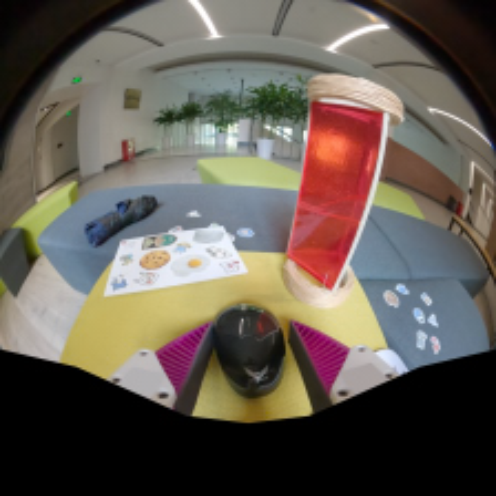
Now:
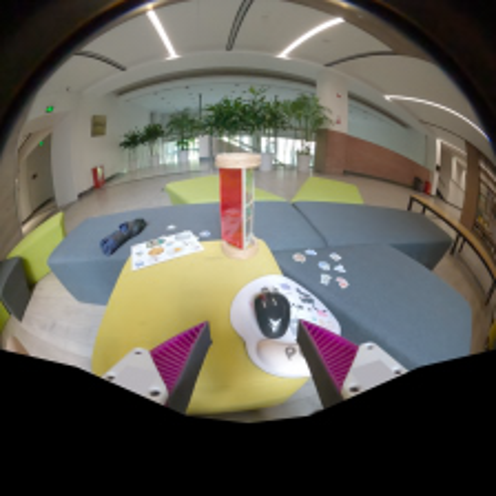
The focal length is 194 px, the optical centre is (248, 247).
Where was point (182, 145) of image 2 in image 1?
[221, 127]
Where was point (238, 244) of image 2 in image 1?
[325, 279]
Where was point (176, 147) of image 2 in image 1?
[213, 129]
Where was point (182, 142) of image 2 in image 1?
[221, 124]
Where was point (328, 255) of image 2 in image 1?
[420, 296]
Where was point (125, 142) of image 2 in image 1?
[160, 118]
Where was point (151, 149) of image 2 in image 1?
[188, 128]
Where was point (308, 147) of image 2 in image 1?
hidden
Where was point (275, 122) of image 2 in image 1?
hidden
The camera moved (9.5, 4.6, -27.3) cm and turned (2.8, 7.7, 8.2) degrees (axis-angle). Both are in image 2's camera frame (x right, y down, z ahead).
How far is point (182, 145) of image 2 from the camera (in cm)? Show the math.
In image 1: (221, 127)
Lens distortion: too large to triangulate
Depth by eye ≈ 529.6 cm
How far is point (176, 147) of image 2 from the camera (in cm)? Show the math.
In image 1: (213, 129)
Lens distortion: too large to triangulate
Depth by eye ≈ 529.2 cm
